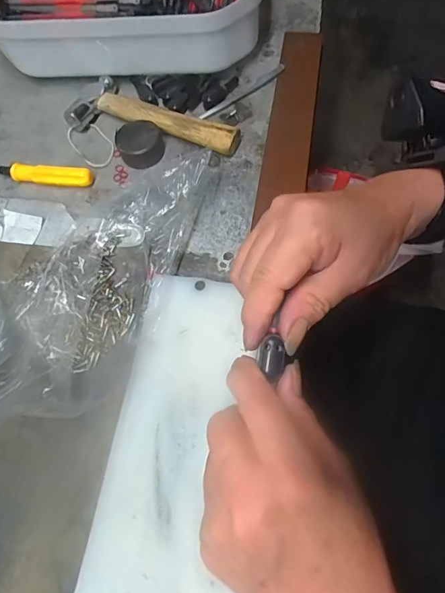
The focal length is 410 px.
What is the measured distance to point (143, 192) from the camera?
0.33 m

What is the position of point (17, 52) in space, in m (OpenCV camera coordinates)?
(-0.188, -0.224, 0.373)

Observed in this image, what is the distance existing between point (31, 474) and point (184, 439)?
98 mm

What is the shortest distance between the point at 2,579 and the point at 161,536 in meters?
0.10

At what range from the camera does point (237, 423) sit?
0.19 meters

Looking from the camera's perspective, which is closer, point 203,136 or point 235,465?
point 235,465

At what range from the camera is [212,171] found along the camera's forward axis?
1.151 feet

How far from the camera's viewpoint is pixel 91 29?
0.34m

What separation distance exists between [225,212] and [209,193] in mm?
24

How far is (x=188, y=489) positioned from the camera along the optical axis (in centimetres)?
24.8

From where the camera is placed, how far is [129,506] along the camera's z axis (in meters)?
0.25

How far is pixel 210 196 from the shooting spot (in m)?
0.34

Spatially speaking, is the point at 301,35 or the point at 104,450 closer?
the point at 104,450

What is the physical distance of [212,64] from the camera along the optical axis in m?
0.37

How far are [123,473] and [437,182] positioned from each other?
25.3cm

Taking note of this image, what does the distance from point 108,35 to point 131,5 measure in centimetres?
4.7

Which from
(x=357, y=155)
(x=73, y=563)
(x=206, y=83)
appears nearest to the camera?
(x=73, y=563)

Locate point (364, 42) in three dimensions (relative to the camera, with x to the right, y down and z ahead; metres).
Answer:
(0.486, -0.868, 1.347)

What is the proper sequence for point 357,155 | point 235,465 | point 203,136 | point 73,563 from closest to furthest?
point 235,465 < point 73,563 < point 203,136 < point 357,155

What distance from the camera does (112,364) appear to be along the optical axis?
11.30 inches

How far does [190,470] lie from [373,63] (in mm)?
1517

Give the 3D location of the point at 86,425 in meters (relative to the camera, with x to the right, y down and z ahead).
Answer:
(-0.086, 0.082, 0.272)

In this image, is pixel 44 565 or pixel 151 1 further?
pixel 151 1
